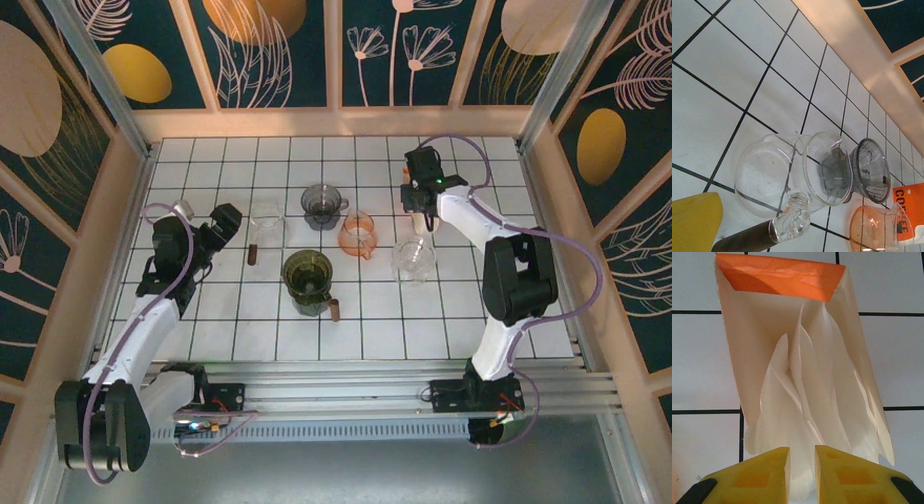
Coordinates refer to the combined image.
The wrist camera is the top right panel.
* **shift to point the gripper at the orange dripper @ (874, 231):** Right: 10.7cm, then down: 30.5cm
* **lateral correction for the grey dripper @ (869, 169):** Right: 8.6cm
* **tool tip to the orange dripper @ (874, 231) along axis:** 21.5cm
